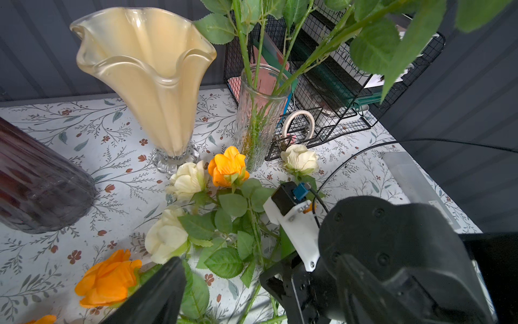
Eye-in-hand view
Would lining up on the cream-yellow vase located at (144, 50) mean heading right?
No
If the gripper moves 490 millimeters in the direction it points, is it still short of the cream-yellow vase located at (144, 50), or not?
No
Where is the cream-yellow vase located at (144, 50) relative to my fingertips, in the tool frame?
Left: 163 millimeters, up: 105 millimeters, forward: 237 millimeters
